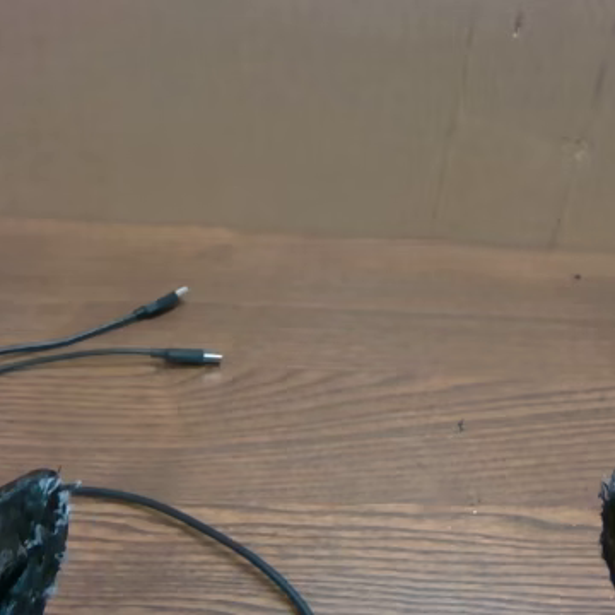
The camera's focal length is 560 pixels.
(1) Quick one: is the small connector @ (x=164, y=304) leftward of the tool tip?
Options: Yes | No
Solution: Yes
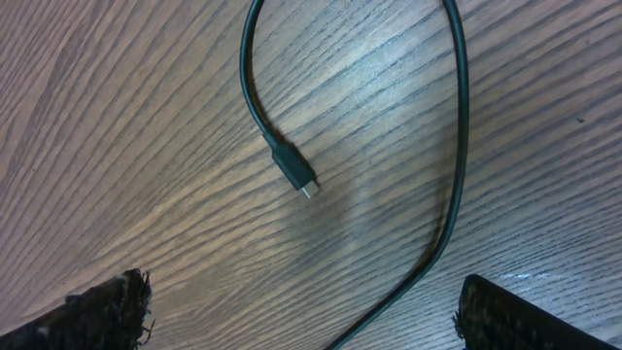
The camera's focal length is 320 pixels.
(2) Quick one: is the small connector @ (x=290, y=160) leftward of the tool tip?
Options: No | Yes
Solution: Yes
